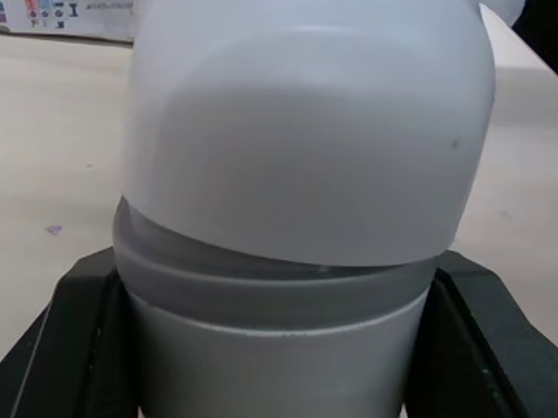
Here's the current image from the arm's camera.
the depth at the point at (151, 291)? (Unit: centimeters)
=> I'd estimate 6.9 cm.
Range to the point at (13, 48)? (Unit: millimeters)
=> That's 380 mm.
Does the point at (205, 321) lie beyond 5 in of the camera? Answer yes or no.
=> no
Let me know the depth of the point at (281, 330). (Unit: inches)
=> It's about 2.7 in away.
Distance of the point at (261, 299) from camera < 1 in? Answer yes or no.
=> no
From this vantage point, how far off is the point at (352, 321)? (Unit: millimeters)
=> 70 mm from the camera.
